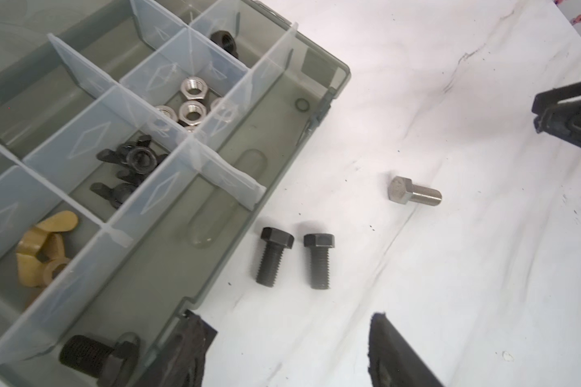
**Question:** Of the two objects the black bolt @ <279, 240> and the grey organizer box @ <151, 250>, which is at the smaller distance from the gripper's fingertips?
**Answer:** black bolt

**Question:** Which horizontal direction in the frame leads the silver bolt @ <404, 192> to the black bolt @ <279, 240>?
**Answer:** left

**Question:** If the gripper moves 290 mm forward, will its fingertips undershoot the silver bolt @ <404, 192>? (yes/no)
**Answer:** no

